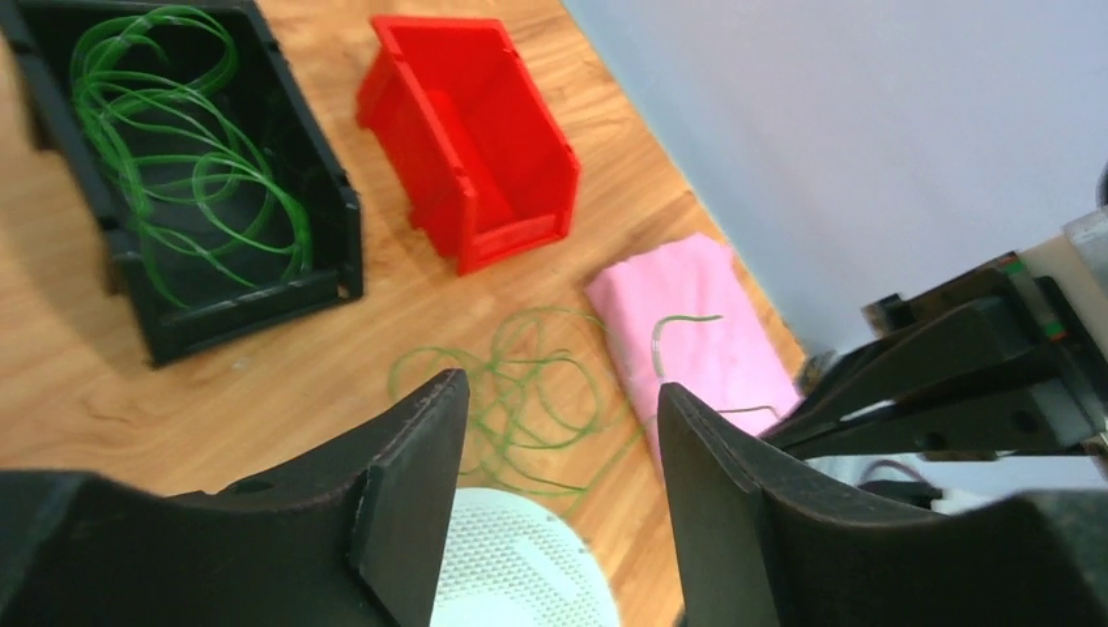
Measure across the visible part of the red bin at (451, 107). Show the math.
Physical size ≈ 13.0 cm
Edges: (393, 167), (537, 91)
Size in pixels = √((537 − 393)² + (167 − 91)²) = 163 px
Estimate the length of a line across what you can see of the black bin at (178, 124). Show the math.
Physical size ≈ 12.4 cm
Edges: (85, 198), (297, 89)
Size in pixels = √((297 − 85)² + (198 − 89)²) = 238 px
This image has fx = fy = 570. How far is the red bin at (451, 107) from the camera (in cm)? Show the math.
Depth = focal length × physical size / size in pixels = 570 × 13.0 / 163 = 45.5 cm
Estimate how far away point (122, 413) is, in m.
0.289
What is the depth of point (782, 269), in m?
0.760
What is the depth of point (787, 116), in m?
0.662
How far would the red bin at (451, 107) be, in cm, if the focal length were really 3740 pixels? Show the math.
Depth = focal length × physical size / size in pixels = 3740 × 13.0 / 163 = 298.3 cm
